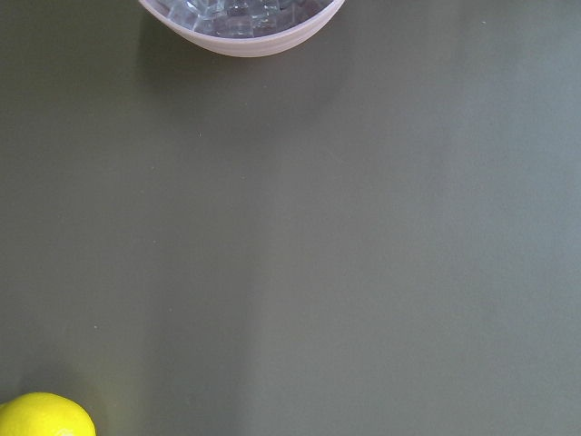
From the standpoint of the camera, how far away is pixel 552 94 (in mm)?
383

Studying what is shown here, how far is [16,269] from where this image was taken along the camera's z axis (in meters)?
0.389

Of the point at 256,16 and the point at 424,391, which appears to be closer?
the point at 256,16

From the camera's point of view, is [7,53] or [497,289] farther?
[7,53]

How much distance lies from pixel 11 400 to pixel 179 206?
0.692ft

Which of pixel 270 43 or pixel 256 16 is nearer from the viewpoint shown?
pixel 270 43

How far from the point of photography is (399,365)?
1.219 ft

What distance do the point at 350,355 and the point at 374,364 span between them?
2.2 centimetres

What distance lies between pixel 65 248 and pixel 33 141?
0.107 metres

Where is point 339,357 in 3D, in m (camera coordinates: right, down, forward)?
(0.042, 0.125, 0.374)

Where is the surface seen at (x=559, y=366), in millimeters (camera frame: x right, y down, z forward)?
(235, 131, 367)

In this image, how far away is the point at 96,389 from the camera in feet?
1.246

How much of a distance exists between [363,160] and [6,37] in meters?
0.364

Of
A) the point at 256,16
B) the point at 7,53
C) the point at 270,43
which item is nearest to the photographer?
the point at 270,43

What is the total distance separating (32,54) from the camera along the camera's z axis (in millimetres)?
402

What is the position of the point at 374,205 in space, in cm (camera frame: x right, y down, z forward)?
(7.5, -1.0, 38.2)

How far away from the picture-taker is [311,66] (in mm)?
392

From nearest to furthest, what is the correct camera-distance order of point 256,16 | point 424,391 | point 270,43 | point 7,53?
1. point 270,43
2. point 256,16
3. point 424,391
4. point 7,53

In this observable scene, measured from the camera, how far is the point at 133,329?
0.382 metres

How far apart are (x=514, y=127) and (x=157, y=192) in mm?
332

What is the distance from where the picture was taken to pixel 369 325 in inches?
14.75

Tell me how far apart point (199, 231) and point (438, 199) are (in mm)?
220

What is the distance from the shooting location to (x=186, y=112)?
0.393 m
